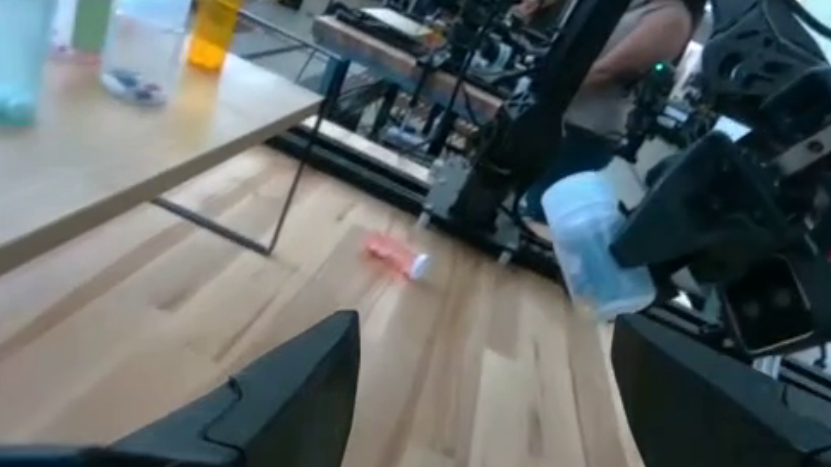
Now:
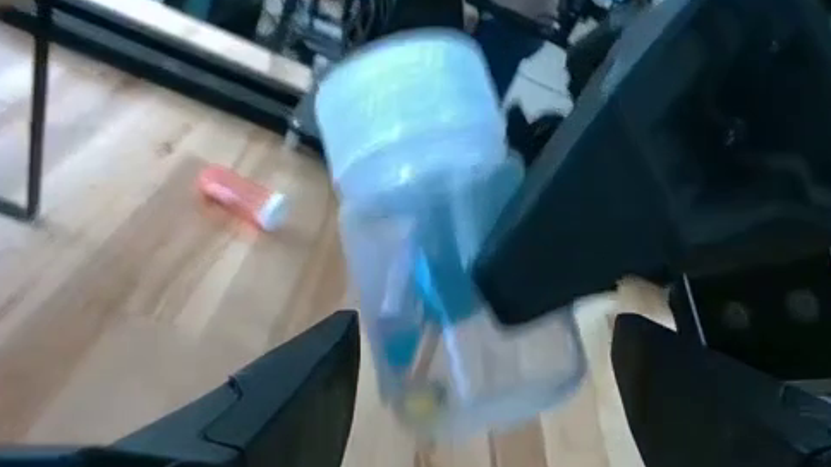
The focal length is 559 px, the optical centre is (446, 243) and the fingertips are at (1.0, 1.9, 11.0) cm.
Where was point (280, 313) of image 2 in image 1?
[428, 334]
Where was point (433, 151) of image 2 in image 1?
[595, 211]
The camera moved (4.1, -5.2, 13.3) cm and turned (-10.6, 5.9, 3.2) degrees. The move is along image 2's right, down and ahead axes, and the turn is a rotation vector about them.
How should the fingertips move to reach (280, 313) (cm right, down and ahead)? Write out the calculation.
In image 1: (428, 334)
Lens distortion: small
Corrected for the turn = (428, 334) rotated by (10.6, -5.9, -3.2) degrees = (373, 233)
Shift in x = 373 - 280 = 93 px
Pixels from centre = 373 - 446 = -73 px
Depth = (focal length * move right - pixels from centre * move ahead) / shift = (559 * 4.1 - (-73) * 13.3) / 93 = (2291.9 - (-970.9)) / 93 = 3262.8 / 93 = 35.1 cm
Right of the camera = (x - centre x) * depth / focal length = (280 - 446) * 35.1 / 559 = -10.4 cm
Down from the camera = (y - centre y) * depth / focal length = (313 - 243) * 35.1 / 559 = 4.4 cm
Offset = (right, down, depth) - fingertips = (-10.4, 4.4, 35.1) - (1.0, 1.9, 11.0) = (-11.4, 2.5, 24.1) cm
If I closed now, would that point be between the fingertips? no
